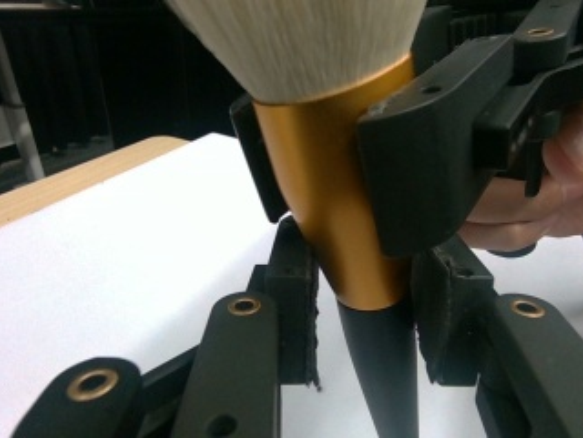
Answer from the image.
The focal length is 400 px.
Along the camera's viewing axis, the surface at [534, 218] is 5.6 inches out.
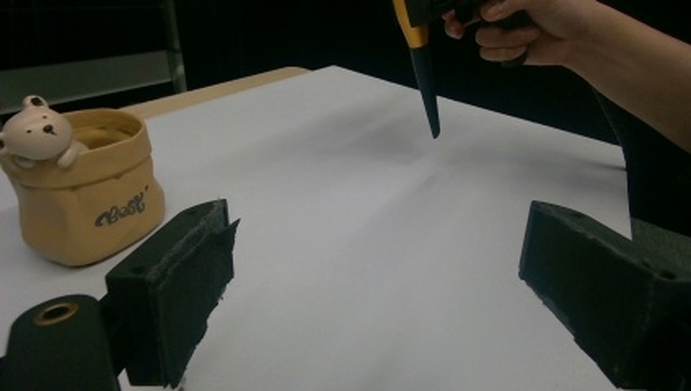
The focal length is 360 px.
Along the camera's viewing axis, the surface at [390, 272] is 10.0 inches out.
